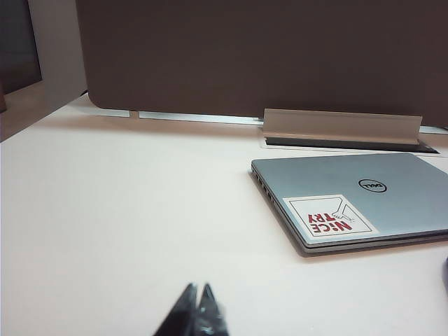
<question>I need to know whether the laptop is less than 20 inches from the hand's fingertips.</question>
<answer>Yes.</answer>
